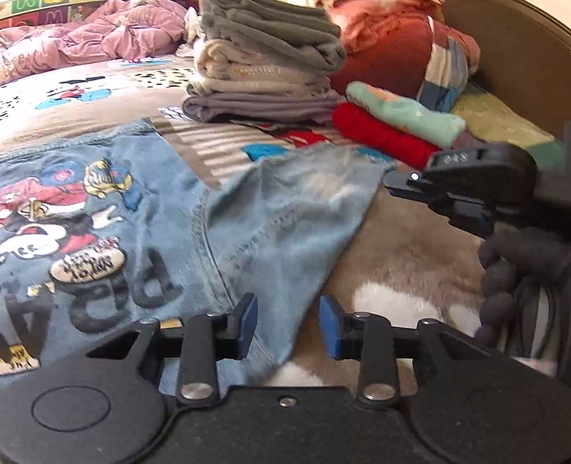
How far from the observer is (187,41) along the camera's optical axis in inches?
43.99

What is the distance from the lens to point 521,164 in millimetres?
138

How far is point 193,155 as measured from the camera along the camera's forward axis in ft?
1.107

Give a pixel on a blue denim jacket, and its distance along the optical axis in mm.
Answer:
(92,220), 217 mm

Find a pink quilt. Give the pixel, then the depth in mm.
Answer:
(80, 42), 917 mm

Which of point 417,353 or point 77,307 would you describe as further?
point 77,307

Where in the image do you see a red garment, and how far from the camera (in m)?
(378,135), 0.440 m

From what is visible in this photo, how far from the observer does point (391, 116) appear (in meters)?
0.423

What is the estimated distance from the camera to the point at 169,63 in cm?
92.6

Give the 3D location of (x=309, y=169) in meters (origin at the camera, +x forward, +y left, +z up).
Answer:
(0.339, -0.026, 0.070)

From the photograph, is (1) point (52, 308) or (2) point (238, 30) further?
(2) point (238, 30)

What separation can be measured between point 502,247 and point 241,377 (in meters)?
0.174

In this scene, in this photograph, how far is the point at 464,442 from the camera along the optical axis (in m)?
0.039

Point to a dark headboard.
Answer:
(535, 46)

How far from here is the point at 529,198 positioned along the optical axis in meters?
0.144

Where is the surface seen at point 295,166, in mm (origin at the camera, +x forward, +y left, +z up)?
(342, -11, 74)

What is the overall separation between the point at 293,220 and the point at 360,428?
212 mm

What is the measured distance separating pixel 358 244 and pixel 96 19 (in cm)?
161.3

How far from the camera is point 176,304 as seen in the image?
171mm

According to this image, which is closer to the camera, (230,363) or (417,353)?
(417,353)

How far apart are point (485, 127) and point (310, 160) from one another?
18.37 inches
